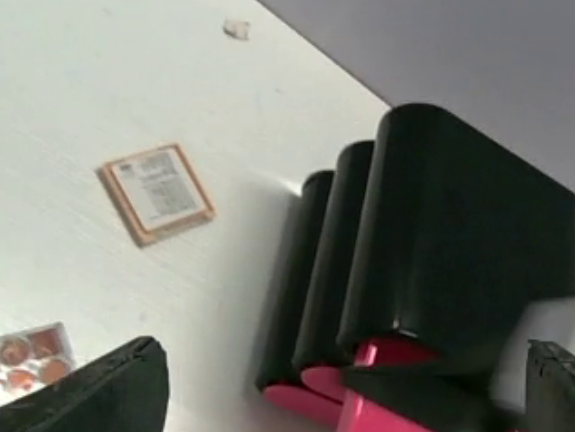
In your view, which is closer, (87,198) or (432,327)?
(432,327)

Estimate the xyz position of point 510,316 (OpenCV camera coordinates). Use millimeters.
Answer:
(153, 69, 472)

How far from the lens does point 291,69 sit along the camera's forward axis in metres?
0.722

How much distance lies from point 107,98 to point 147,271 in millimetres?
149

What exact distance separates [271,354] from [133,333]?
0.338ft

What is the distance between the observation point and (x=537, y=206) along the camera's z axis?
0.533 metres

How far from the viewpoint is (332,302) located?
19.55 inches

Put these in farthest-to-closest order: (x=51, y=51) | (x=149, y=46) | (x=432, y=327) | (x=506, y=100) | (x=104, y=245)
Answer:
(x=506, y=100)
(x=149, y=46)
(x=51, y=51)
(x=104, y=245)
(x=432, y=327)

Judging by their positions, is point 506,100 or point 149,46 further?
point 506,100

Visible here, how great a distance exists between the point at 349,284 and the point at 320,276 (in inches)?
2.02

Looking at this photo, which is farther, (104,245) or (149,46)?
(149,46)

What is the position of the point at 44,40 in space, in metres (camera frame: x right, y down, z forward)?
(-0.190, -0.137, 0.600)

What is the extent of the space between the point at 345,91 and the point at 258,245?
21.9cm

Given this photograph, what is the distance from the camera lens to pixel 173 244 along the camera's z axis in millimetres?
582

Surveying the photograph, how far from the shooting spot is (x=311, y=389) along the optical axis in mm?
518

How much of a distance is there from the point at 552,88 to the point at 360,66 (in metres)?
0.197

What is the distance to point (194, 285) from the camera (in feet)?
1.890

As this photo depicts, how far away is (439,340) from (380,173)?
131mm

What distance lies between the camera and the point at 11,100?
566mm

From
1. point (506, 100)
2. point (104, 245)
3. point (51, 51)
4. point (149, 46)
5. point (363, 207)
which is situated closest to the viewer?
point (363, 207)

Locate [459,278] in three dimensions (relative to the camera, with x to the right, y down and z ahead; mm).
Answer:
(115, 41, 463)

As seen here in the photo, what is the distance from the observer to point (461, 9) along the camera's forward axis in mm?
654

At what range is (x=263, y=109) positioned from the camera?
68.4 centimetres
